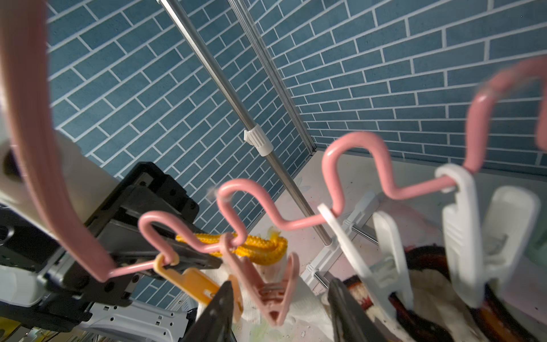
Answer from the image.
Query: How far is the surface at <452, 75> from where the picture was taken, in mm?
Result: 413
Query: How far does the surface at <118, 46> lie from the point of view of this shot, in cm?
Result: 52.5
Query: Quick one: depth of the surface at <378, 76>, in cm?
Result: 52.3
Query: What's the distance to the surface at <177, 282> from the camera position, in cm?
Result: 11.9
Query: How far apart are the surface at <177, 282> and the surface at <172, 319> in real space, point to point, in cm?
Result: 45.3
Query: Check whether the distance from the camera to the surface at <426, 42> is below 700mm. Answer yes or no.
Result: Yes
